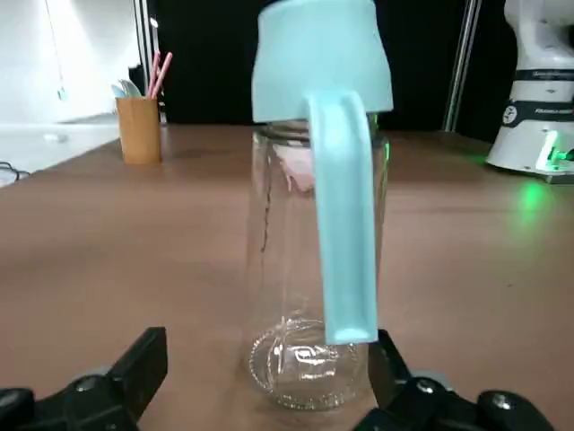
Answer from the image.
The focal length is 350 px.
From where the picture was taken, the jar at column 308, row 295 is about 18.0 cm away.
The camera is separated from point column 157, row 48 by 119.8 cm.
Straight-line distance, the lid at column 321, row 59 to point column 221, row 22: 123.9 cm.
The distance separating the jar at column 308, row 295 and point column 195, row 264 is roughly 19.4 cm.
Seen from the camera, the lid at column 321, row 59 lies at a depth of 13.5 cm.
The distance from the camera to point column 505, row 274 comes out to 34.7 cm.
